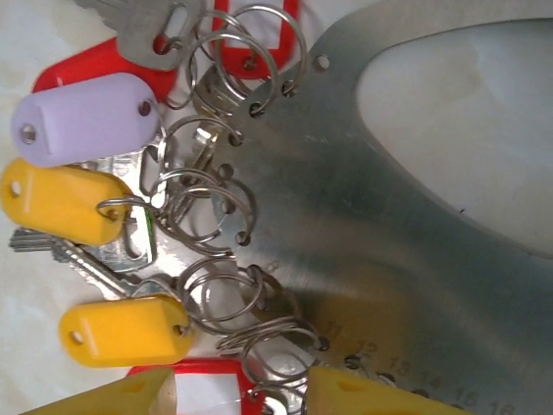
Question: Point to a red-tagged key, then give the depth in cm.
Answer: (211, 397), 12.1 centimeters

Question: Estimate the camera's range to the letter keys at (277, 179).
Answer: This photo doesn't show any letter keys.

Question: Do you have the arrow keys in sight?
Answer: No

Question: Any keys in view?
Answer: Yes

